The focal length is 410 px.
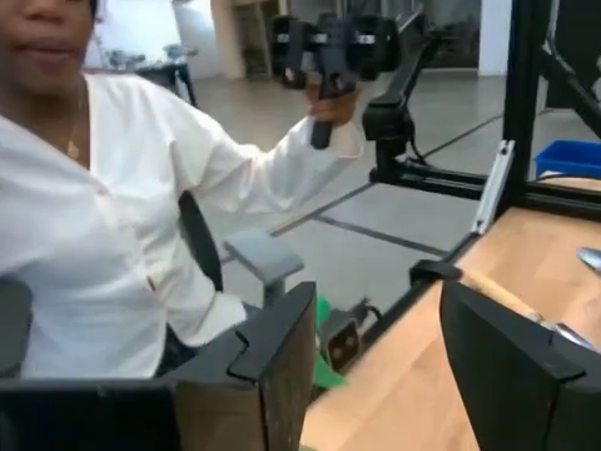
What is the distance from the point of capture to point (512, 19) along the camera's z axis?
20.92 inches

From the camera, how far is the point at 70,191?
0.506 m

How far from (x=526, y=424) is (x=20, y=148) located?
546mm

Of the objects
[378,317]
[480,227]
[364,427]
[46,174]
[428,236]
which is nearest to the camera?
[364,427]

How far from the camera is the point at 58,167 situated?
49.3cm

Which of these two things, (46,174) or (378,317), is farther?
(46,174)

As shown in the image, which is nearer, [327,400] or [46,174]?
[327,400]

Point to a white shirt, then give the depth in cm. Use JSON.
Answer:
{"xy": [123, 238], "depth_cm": 54.5}

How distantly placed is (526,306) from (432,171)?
427 mm

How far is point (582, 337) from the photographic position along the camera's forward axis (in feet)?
1.187

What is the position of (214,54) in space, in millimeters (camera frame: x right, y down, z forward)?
(-1163, -2350, 5674)

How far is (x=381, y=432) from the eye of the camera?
0.318m

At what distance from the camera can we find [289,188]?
0.674m

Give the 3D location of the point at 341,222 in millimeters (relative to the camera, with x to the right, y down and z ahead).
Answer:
(289, -22, 2802)

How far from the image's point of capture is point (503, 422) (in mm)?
70

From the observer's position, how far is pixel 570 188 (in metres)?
0.623

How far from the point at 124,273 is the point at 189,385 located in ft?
1.846

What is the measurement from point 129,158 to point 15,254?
17.2cm
